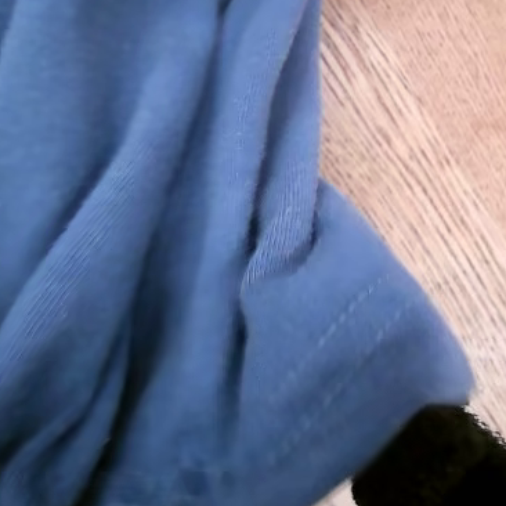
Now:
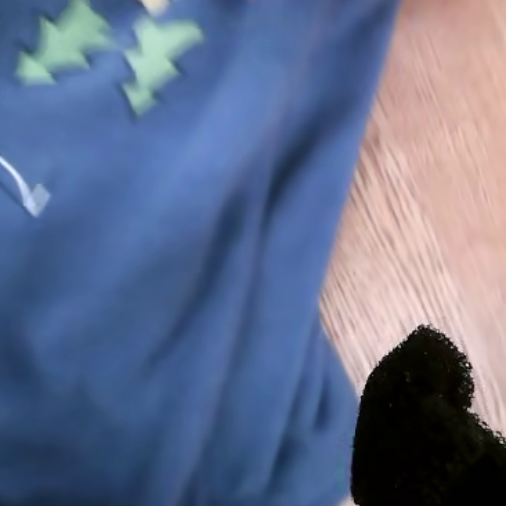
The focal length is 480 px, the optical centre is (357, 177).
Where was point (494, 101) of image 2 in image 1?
out of view
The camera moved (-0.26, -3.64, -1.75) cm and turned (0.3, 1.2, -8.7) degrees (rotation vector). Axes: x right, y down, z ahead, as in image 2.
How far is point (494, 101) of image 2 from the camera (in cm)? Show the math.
Same point in image 1: out of view, so can't triangulate
Depth: about 20.8 cm
